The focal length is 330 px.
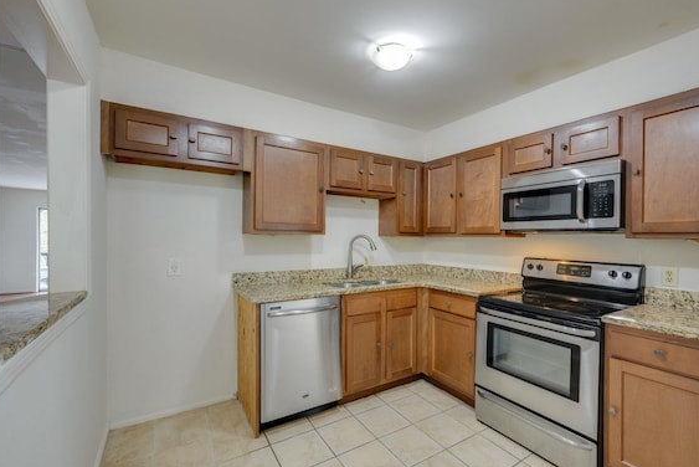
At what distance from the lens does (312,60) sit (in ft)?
7.36

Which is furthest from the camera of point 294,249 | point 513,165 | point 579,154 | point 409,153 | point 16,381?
point 409,153

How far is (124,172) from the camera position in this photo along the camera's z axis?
2.30m

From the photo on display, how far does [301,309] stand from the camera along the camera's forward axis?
229cm

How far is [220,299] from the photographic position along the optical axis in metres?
2.59

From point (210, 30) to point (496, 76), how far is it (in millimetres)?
1907

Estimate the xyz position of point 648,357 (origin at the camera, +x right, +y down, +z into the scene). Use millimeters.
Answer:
(1433, 591, 1517)

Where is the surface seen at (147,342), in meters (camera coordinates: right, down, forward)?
(-1.41, 0.76, 2.37)

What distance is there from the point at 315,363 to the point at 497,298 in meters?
1.35

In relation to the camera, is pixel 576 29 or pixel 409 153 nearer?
pixel 576 29

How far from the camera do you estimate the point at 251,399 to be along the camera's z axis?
7.27ft

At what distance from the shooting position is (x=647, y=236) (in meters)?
1.76

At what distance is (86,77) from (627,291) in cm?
321

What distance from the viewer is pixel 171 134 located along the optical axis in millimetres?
2209

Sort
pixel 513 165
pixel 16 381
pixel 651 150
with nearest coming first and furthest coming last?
pixel 16 381
pixel 651 150
pixel 513 165

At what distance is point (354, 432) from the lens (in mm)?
2182

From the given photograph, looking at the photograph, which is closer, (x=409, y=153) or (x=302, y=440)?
(x=302, y=440)

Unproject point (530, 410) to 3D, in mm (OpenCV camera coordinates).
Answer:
(1122, 1094, 1988)

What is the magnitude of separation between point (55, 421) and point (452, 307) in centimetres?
232

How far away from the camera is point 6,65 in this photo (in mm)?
2247

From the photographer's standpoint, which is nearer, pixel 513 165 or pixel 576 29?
pixel 576 29

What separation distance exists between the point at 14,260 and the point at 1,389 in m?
9.00

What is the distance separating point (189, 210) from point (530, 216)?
8.08 feet
